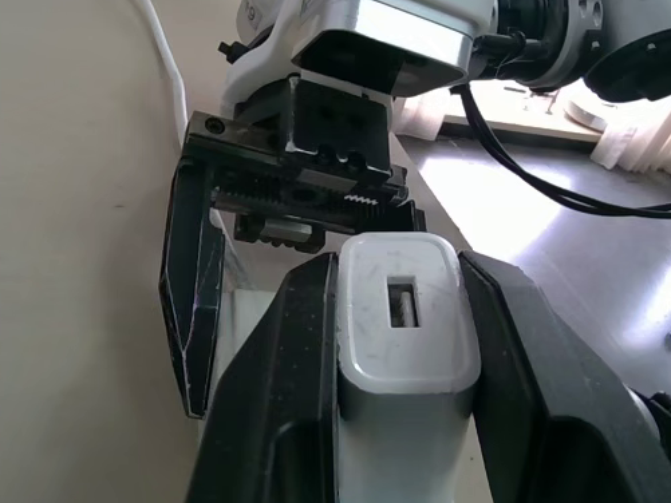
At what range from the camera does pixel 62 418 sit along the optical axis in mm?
154

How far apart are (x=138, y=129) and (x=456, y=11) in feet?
0.673

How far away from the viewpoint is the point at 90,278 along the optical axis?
7.67 inches

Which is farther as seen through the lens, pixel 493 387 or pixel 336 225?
pixel 336 225

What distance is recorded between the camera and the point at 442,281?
90mm

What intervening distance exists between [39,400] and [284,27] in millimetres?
131

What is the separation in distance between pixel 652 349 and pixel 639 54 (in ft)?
4.814

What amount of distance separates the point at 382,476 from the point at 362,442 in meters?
0.011

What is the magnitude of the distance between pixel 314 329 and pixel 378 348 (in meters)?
0.012

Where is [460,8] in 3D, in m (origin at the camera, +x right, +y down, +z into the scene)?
(0.030, -0.058, 0.123)

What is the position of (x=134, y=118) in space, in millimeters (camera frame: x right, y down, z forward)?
(-109, -73, 285)

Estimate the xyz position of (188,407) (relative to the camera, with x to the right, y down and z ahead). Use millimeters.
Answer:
(-37, 39, 134)

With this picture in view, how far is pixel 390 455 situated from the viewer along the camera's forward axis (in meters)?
0.086

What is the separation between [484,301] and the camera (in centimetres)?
8.1

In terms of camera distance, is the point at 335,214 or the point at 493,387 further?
the point at 335,214

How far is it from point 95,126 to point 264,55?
0.467ft

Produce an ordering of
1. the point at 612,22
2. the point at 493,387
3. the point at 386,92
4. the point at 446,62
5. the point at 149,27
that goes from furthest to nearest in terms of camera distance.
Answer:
1. the point at 149,27
2. the point at 612,22
3. the point at 386,92
4. the point at 446,62
5. the point at 493,387

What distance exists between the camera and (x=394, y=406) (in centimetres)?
7.7

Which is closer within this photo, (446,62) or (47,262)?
(446,62)

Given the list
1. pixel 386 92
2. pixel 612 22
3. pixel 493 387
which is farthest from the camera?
pixel 612 22

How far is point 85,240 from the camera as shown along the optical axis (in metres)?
0.208

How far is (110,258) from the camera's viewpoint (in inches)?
8.05

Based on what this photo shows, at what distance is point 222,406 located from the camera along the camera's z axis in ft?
0.209
